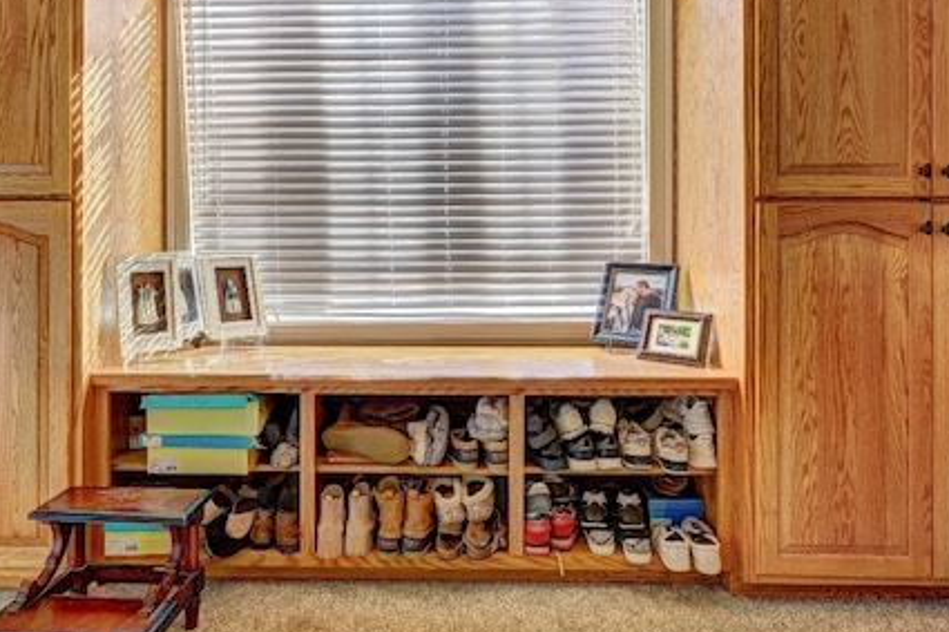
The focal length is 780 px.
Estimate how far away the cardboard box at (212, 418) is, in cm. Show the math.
Edge pixels: (143, 411), (268, 414)
Actual size parallel to the image plane ≈ 36.4 cm
Size in the image = √((268 − 143)² + (414 − 411)²) = 125 px
Depth = focal length × actual size ÷ size in the image = 780 × 36.4 ÷ 125 = 227.1 cm
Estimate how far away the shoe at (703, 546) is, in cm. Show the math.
Edge pixels: (693, 516), (712, 576)
Actual size parallel to the image plane ≈ 17.9 cm
Size in the image = √((712 − 693)² + (576 − 516)²) = 63 px
Depth = focal length × actual size ÷ size in the image = 780 × 17.9 ÷ 63 = 221.6 cm
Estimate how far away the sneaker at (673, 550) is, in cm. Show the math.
Edge pixels: (662, 520), (683, 573)
Actual size parallel to the image plane ≈ 16.3 cm
Size in the image = √((683 − 662)² + (573 − 520)²) = 57 px
Depth = focal length × actual size ÷ size in the image = 780 × 16.3 ÷ 57 = 223.1 cm
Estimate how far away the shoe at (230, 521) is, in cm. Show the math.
Edge pixels: (225, 485), (225, 558)
Actual size parallel to the image plane ≈ 21.5 cm
Size in the image = 558 − 485 = 73 px
Depth = focal length × actual size ÷ size in the image = 780 × 21.5 ÷ 73 = 229.7 cm
